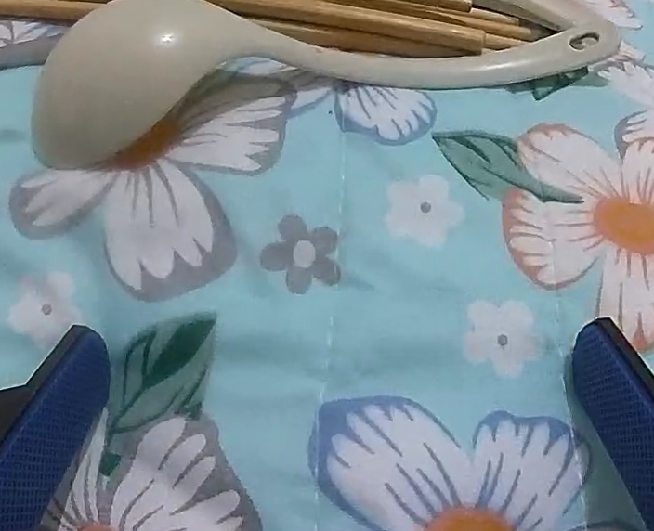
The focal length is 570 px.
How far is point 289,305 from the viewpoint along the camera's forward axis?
118 mm

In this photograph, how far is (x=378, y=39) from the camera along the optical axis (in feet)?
0.539

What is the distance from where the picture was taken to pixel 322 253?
12.5 centimetres

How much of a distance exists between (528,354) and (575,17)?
0.124m

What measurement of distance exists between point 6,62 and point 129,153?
0.068m

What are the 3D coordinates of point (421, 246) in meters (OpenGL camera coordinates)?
(0.021, 0.004, -0.126)

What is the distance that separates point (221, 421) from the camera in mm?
104

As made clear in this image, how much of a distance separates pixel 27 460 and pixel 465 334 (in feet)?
0.281

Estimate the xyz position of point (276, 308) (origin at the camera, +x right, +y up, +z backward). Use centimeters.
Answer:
(-1.0, -0.9, -11.7)

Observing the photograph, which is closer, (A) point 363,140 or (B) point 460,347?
(B) point 460,347

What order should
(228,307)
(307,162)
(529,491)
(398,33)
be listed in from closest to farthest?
(529,491) < (228,307) < (307,162) < (398,33)

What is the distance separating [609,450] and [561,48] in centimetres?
12.1

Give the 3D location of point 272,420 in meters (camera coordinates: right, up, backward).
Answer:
(-0.010, -0.029, -0.105)

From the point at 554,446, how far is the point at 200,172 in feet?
0.330

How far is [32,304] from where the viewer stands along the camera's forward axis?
0.115 meters

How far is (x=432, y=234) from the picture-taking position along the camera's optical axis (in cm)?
12.8

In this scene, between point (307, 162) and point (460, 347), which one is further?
point (307, 162)

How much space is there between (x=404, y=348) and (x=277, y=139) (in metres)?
0.063

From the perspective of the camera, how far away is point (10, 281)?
0.386 feet

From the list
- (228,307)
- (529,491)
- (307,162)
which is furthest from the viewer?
(307,162)

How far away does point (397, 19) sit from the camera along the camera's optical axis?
161 mm

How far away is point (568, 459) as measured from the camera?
0.326 ft

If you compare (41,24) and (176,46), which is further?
(41,24)
